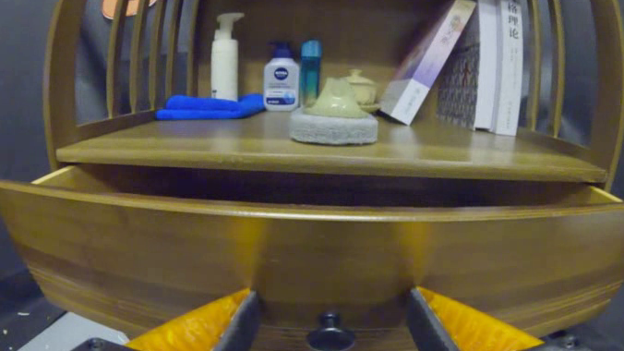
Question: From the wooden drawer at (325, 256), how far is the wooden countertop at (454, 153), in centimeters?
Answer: About 14.4 centimeters apart.

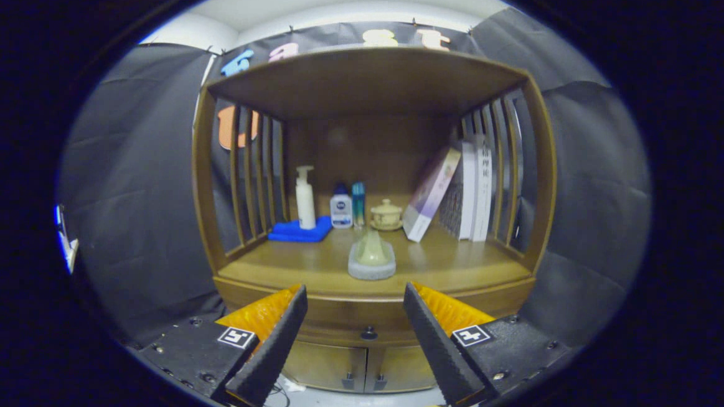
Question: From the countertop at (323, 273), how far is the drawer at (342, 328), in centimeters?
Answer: About 10.5 centimeters apart.

